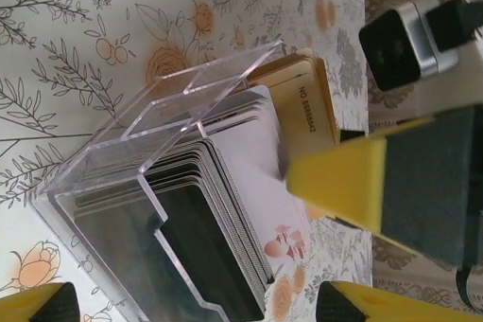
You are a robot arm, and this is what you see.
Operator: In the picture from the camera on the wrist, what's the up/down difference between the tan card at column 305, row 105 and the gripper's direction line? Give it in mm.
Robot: 20 mm up.
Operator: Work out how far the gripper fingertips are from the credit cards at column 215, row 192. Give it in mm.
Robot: 52 mm.
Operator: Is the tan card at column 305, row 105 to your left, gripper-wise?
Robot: No.
